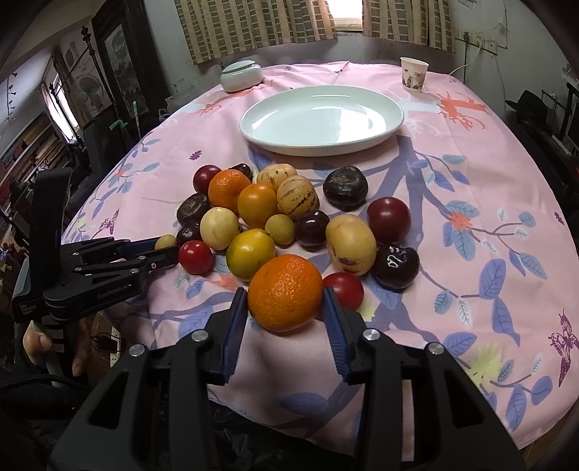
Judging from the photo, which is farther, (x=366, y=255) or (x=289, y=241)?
(x=289, y=241)

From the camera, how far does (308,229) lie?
0.573 ft

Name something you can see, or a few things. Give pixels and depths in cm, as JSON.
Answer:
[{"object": "platter", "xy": [322, 120], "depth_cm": 32.5}]

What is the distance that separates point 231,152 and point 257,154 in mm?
50

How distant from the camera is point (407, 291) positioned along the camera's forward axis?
15.0 cm

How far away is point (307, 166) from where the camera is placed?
264 millimetres

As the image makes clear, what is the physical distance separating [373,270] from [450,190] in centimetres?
15.5

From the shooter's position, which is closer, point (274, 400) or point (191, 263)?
point (274, 400)

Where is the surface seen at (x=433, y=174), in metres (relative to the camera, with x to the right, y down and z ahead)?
(0.175, -0.075, 0.216)

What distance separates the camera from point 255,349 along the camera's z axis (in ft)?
0.402

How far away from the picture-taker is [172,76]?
4.010ft

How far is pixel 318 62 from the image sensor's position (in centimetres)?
96.9

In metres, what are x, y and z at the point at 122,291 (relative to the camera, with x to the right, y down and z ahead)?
(-0.119, 0.039, 0.125)

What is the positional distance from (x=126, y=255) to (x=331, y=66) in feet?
2.501

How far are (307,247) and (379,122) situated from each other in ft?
0.826

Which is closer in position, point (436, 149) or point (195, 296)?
point (195, 296)

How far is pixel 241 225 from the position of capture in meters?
0.218

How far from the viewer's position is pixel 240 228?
215mm
